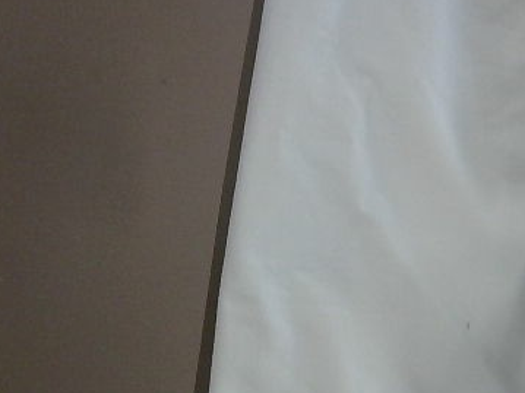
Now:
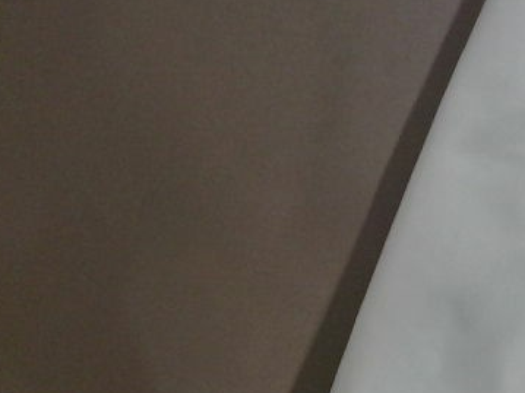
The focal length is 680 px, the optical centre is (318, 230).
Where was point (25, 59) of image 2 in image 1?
[76, 338]
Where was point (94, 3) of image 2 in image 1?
[102, 301]
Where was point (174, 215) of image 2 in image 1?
[168, 391]
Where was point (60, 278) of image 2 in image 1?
out of view
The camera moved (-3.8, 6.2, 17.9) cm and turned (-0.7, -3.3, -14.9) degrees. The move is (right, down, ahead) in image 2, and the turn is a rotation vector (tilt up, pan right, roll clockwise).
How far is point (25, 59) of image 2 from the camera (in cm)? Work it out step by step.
In image 1: (76, 338)
Lens distortion: small
Without the rotation = (76, 338) rotated by (0.7, 3.3, 14.9) degrees = (101, 268)
Disparity in y = 268 − 59 = 209 px
Pixels from centre = 268 − 230 = 38 px
Depth = (focal length × move down − pixels from centre × move ahead) / disparity = (680 × 6.2 − 38 × 17.9) / 209 = (4216 − 680.2) / 209 = 3535.8 / 209 = 16.9 cm
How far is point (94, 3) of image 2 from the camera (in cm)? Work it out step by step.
In image 1: (102, 301)
Lens distortion: small
Without the rotation = (102, 301) rotated by (0.7, 3.3, 14.9) degrees = (134, 240)
Disparity in y = 240 − 3 = 237 px
Pixels from centre = 240 − 230 = 10 px
Depth = (focal length × move down − pixels from centre × move ahead) / disparity = (680 × 6.2 − 10 × 17.9) / 237 = (4216 − 179) / 237 = 4037 / 237 = 17.0 cm
